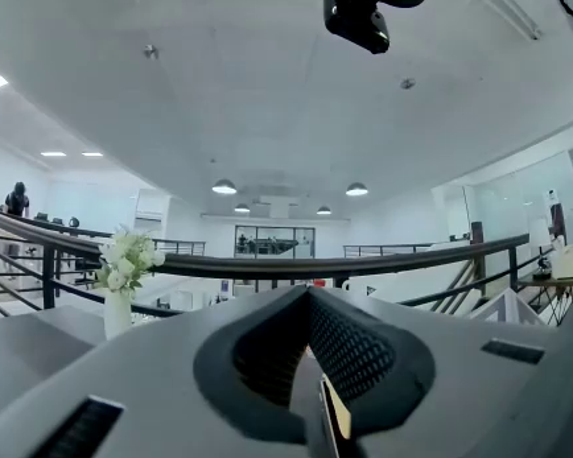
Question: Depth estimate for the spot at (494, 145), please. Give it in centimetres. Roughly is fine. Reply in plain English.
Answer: The spot at (494, 145) lies at roughly 198 centimetres from the camera.

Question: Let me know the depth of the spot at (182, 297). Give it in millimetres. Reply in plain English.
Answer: The spot at (182, 297) has a depth from the camera of 7288 millimetres.

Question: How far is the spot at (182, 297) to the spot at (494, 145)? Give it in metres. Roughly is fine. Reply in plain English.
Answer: The straight-line distance between the spot at (182, 297) and the spot at (494, 145) is 9.69 metres.

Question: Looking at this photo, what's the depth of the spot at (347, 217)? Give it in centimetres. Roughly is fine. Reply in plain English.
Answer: Measured from the camera, the spot at (347, 217) is 658 centimetres away.

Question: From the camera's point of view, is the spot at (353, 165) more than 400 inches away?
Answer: No.

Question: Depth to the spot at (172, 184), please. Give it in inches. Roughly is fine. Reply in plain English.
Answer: The camera sees the spot at (172, 184) at a depth of 168 inches.

